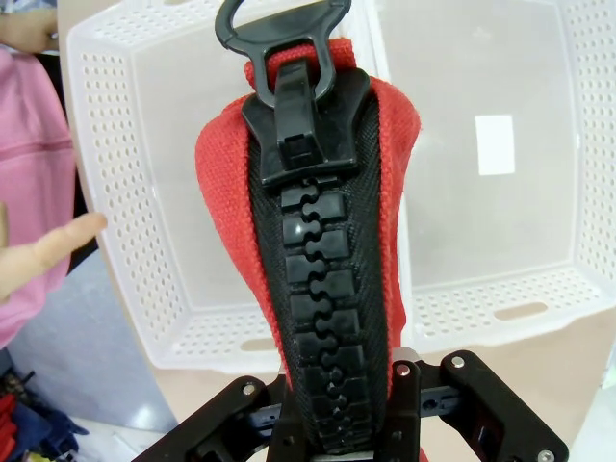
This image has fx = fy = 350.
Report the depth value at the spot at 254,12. around 23.8 centimetres
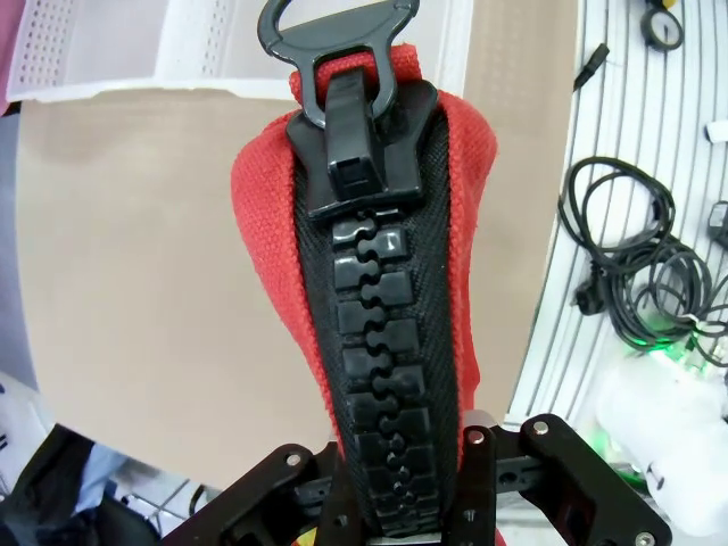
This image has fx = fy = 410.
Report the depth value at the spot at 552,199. around 31.1 centimetres
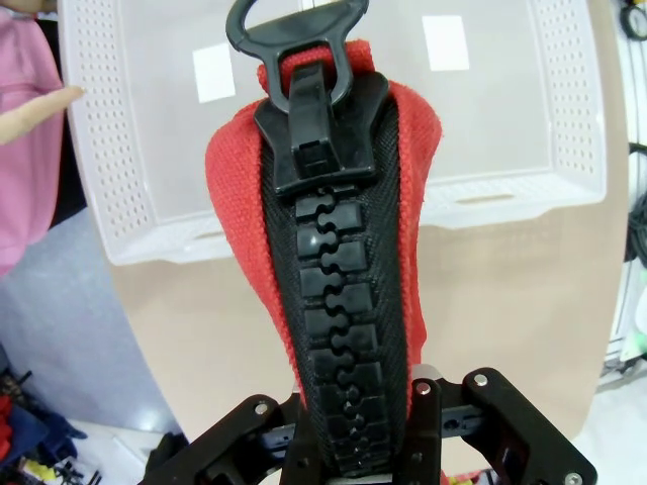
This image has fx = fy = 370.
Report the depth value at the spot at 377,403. around 7.3 centimetres
